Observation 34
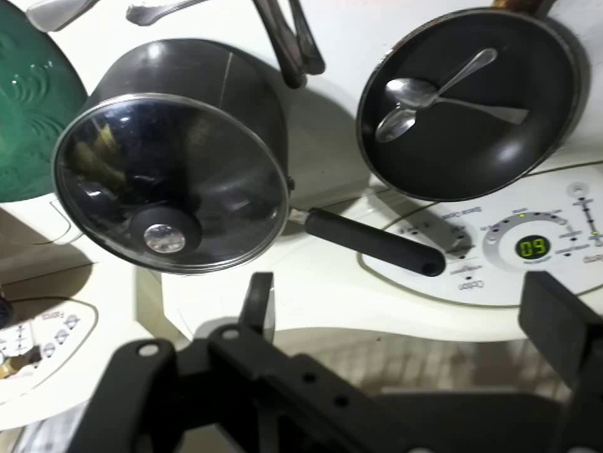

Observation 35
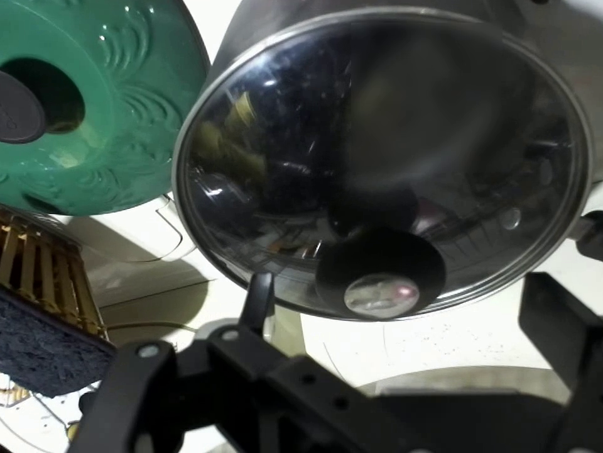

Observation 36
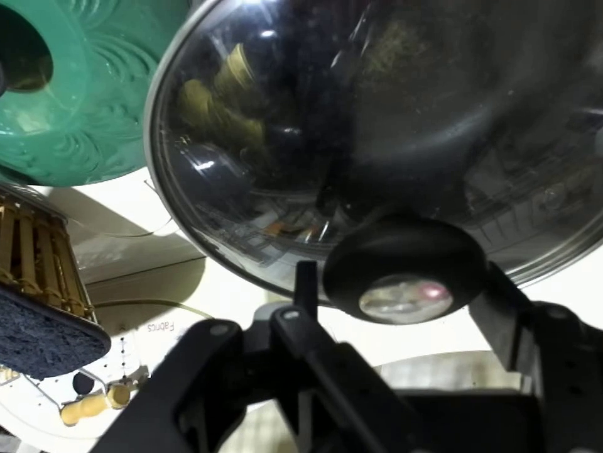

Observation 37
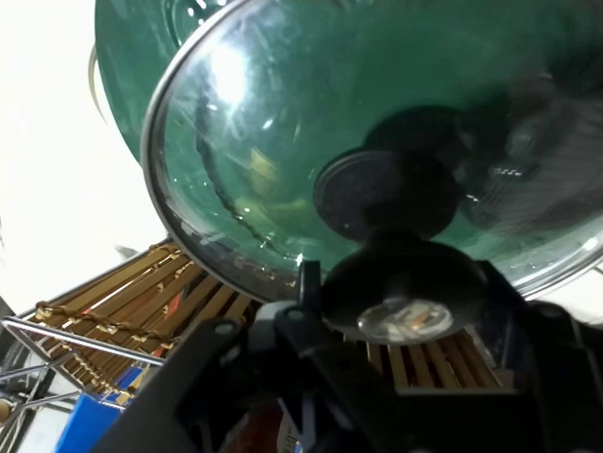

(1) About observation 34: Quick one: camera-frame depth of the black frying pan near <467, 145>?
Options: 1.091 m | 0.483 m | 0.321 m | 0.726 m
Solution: 0.483 m
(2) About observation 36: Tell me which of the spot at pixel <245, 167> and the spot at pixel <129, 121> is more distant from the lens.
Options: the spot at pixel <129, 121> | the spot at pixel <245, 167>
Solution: the spot at pixel <129, 121>
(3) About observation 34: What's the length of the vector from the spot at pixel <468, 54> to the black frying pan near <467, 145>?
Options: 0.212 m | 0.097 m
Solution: 0.097 m
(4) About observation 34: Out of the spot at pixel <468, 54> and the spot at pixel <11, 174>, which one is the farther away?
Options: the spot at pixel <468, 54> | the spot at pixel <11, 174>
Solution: the spot at pixel <11, 174>
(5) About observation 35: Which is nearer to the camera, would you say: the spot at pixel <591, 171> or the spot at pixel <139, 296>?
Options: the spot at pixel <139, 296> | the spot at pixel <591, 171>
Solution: the spot at pixel <591, 171>
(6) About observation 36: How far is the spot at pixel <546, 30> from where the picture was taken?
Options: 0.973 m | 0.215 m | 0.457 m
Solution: 0.215 m
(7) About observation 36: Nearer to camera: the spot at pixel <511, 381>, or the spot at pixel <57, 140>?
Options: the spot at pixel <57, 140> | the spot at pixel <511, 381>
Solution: the spot at pixel <57, 140>
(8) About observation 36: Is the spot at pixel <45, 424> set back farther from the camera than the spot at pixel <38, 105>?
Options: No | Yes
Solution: Yes
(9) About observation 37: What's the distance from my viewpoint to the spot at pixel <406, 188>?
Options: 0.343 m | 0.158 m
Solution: 0.158 m
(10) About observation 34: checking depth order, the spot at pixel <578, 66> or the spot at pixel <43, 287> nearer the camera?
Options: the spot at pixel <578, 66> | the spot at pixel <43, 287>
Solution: the spot at pixel <578, 66>
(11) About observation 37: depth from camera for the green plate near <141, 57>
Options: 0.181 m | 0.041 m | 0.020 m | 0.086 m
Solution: 0.181 m
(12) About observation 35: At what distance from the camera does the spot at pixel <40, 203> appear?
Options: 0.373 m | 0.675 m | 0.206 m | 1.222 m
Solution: 0.373 m
